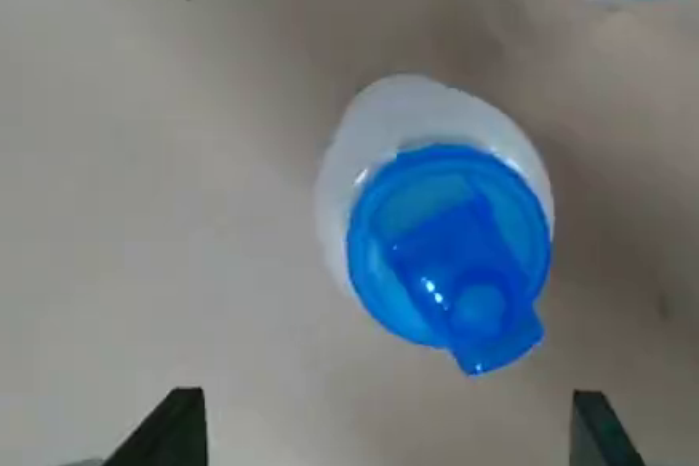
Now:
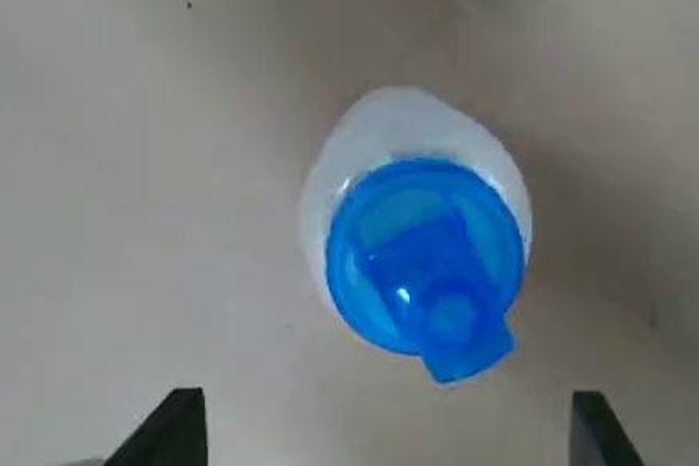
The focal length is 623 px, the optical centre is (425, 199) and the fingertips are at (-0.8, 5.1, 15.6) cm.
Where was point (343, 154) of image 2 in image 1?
[358, 141]
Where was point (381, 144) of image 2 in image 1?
[398, 130]
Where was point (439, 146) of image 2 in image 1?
[457, 132]
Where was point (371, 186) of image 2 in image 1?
[391, 173]
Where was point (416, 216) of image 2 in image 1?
[440, 203]
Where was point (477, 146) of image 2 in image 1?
[497, 131]
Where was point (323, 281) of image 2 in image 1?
[345, 273]
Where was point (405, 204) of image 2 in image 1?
[427, 190]
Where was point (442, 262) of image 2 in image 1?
[468, 251]
